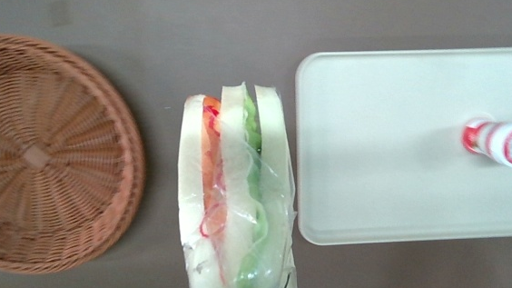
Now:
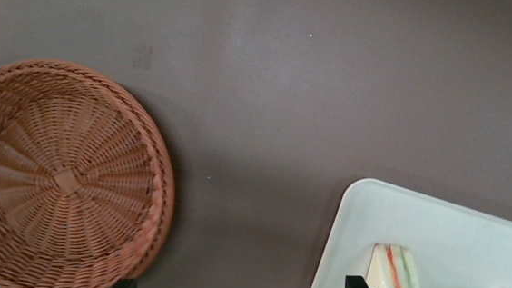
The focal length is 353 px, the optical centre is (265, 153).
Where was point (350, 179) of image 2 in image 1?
[298, 61]
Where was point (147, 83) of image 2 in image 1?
[75, 37]
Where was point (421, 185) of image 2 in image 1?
[367, 45]
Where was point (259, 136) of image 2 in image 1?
[199, 51]
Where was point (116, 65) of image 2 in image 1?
[38, 30]
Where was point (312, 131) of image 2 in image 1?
[248, 28]
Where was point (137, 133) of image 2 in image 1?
[84, 87]
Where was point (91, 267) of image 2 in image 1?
[90, 228]
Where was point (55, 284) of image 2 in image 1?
[63, 253]
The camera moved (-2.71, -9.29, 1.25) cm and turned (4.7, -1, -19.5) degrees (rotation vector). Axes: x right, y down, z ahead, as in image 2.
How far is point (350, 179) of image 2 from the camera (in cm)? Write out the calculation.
Match in image 1: (298, 61)
Lens distortion: small
Without the rotation = (298, 61) rotated by (-4.7, 1, 19.5) degrees = (327, 108)
Parallax in y = 108 - 179 = -71 px
Pixels from centre = 108 - 153 = -45 px
Depth = (focal length × move down - pixels from centre × move ahead) / parallax = (353 × (-9.29) - (-45) × 1.25) / (-71) = (-3279.37 - (-56.25)) / (-71) = -3223.12 / (-71) = 45.4 cm
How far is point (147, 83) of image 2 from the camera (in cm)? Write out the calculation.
Match in image 1: (75, 37)
Lens distortion: small
Without the rotation = (75, 37) rotated by (-4.7, 1, 19.5) degrees = (131, 16)
Parallax in y = 16 - 83 = -67 px
Pixels from centre = 16 - 153 = -137 px
Depth = (focal length × move down - pixels from centre × move ahead) / parallax = (353 × (-9.29) - (-137) × 1.25) / (-67) = (-3279.37 - (-171.25)) / (-67) = -3108.12 / (-67) = 46.4 cm
